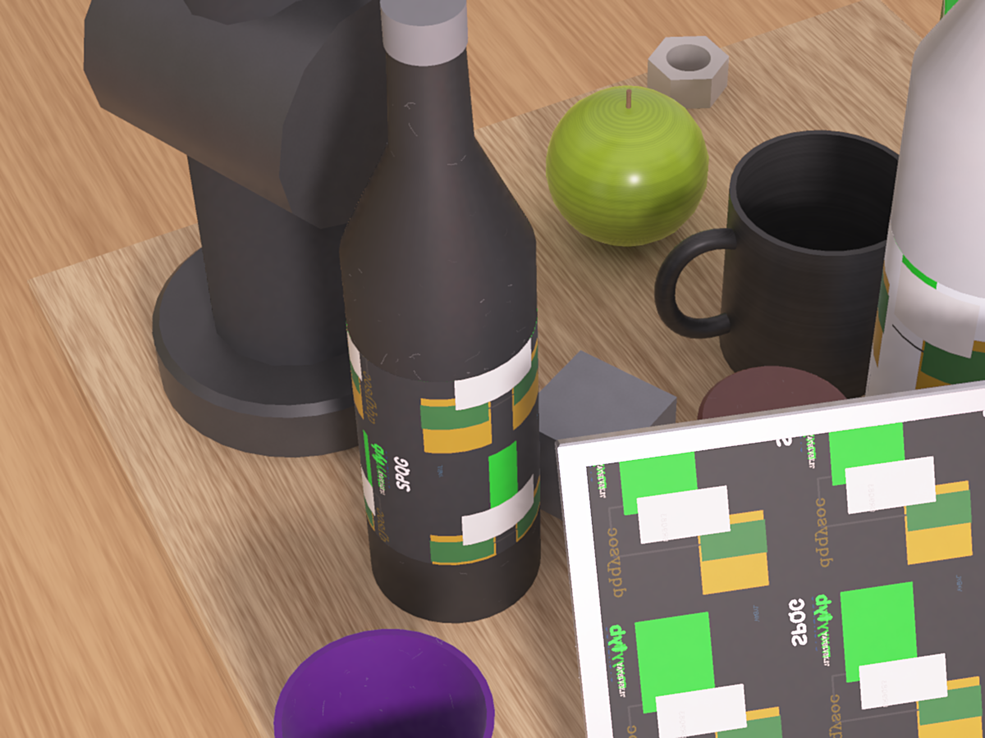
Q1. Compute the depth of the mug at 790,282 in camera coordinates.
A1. approx. 38.3 inches

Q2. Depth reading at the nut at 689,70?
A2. approx. 47.4 inches

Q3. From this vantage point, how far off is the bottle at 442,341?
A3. approx. 32.1 inches

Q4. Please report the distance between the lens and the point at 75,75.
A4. approx. 91.1 inches

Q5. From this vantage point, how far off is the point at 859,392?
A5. approx. 40.3 inches

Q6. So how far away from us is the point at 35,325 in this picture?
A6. approx. 80.4 inches

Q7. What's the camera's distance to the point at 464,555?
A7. approx. 35.6 inches

